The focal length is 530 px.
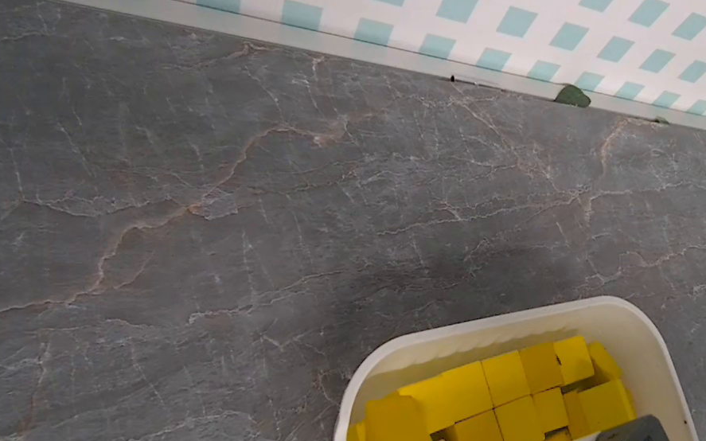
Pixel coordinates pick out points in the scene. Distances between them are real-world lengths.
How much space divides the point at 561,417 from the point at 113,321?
0.279 m

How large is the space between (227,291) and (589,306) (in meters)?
0.234

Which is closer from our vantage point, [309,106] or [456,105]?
[309,106]

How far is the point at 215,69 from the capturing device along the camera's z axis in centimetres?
41.6

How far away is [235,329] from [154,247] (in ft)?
0.211

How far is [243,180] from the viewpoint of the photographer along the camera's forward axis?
0.387 metres

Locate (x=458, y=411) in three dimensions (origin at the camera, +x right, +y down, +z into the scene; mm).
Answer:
(67, 112, 325)

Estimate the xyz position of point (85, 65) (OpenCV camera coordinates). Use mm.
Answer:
(-156, -89, 393)

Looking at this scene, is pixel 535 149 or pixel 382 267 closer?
pixel 382 267

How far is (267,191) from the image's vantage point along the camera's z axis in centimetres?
38.8

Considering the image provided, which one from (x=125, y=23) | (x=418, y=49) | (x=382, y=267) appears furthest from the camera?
(x=418, y=49)

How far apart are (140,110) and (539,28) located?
1.087ft

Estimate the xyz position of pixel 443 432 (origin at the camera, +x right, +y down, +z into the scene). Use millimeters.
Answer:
(58, 125, 328)

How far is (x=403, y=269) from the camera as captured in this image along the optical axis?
38.9 centimetres

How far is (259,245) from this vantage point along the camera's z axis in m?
0.372

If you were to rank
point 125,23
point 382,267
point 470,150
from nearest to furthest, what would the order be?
point 382,267
point 125,23
point 470,150

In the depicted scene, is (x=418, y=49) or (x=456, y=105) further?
(x=418, y=49)

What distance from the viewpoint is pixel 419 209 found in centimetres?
41.2

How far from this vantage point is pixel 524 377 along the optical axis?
34.4 cm

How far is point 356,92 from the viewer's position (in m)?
0.439

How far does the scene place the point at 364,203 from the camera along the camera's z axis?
403 millimetres

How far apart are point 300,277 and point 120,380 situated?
0.109 m

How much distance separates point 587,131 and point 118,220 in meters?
0.398
